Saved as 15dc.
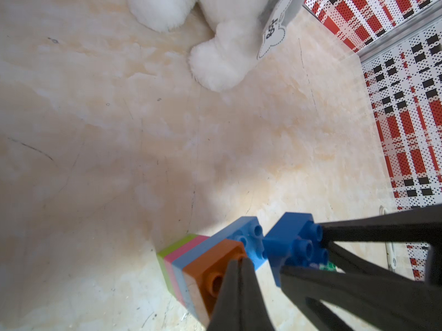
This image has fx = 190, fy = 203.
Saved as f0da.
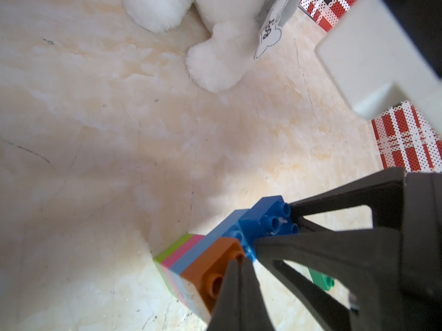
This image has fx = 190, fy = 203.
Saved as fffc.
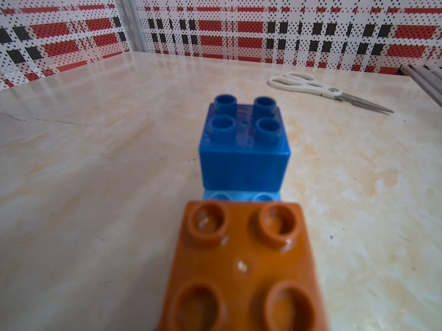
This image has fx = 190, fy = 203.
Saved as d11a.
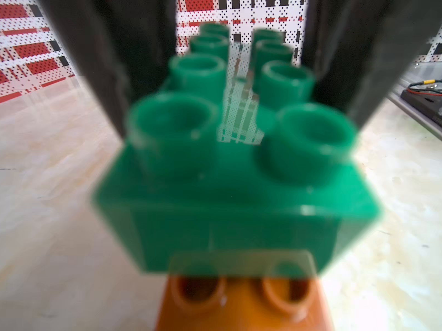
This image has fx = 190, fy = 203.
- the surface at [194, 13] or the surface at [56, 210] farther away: the surface at [194, 13]
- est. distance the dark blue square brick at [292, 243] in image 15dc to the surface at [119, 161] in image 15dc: 14 centimeters
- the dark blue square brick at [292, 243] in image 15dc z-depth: 9 centimeters
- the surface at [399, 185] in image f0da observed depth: 9 centimeters
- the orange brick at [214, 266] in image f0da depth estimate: 9 centimeters
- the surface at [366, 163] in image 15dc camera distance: 43 centimeters
